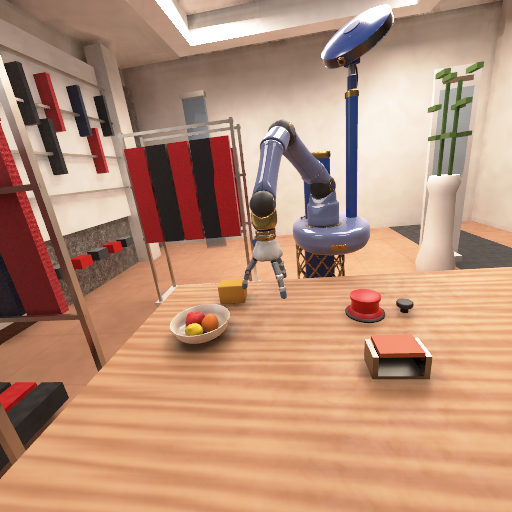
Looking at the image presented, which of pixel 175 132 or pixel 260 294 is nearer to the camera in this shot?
pixel 260 294

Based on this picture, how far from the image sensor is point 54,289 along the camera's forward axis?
1.412m

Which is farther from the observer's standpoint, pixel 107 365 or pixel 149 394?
pixel 107 365

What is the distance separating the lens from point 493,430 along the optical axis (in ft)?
1.374

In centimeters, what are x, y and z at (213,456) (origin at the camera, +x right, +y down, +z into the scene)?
(-6.9, 32.7, 42.7)

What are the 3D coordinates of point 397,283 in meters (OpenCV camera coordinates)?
(0.504, 0.098, 0.934)

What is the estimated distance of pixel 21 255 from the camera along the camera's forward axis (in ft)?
4.445

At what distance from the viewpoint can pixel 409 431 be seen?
0.432 meters

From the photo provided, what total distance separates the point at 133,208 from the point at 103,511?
4345mm

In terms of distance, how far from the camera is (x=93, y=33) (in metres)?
3.417

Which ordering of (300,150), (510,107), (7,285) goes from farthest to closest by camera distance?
1. (510,107)
2. (7,285)
3. (300,150)

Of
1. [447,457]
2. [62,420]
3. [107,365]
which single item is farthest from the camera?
[107,365]

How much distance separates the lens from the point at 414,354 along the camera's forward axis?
1.680ft

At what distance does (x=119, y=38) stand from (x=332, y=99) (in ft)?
10.679

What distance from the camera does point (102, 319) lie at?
2654mm

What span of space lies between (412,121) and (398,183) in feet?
3.244

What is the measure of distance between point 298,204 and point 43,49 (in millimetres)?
3966

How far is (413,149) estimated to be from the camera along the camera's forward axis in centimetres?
444.9

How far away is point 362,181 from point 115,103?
411.7cm

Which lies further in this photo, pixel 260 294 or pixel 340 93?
pixel 340 93

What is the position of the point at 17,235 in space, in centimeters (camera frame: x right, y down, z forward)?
(-120.1, -10.3, 132.0)

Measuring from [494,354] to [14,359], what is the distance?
303.6 centimetres

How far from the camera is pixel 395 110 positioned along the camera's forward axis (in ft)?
14.102
